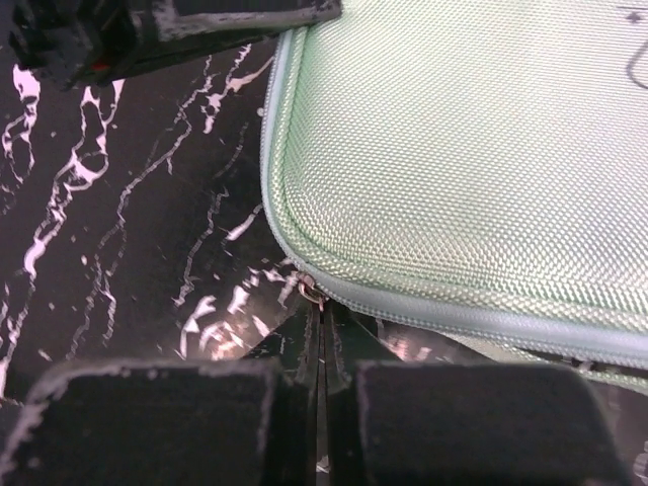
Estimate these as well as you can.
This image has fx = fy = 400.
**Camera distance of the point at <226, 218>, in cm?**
That's 22.2 cm.

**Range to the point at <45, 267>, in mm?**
Somewhere near 223 mm.

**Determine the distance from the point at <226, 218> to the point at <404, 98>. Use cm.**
It comes to 12.6 cm.

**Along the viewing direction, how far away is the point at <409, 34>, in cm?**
It's roughly 13.9 cm from the lens.

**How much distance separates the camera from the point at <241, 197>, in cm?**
It's about 22.4 cm away.

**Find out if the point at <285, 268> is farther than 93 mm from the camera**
Yes.

